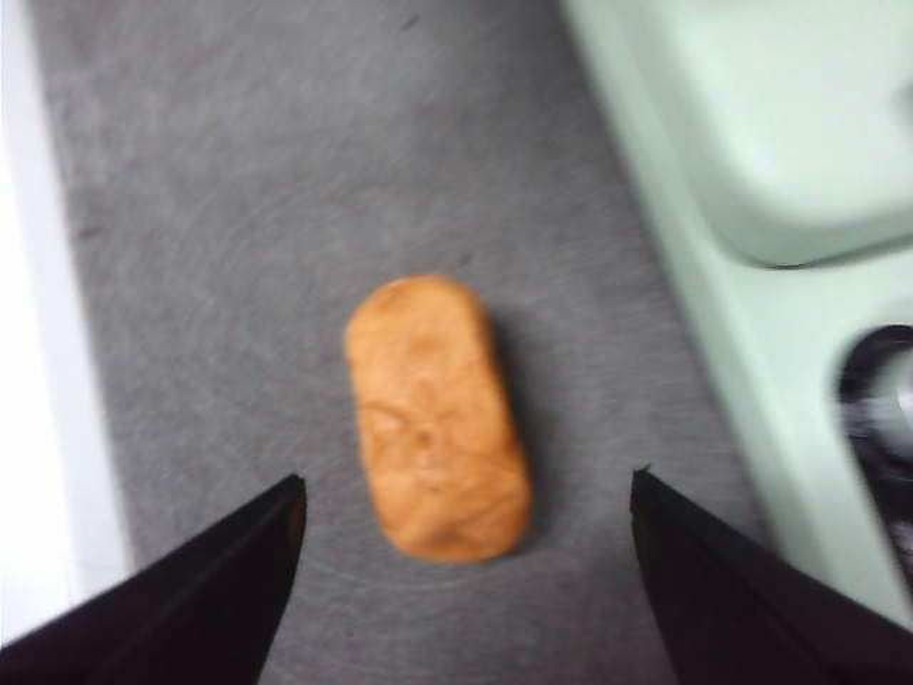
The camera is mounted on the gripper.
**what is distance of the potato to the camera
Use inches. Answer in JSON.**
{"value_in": 8}

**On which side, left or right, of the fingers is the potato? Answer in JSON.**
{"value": "left"}

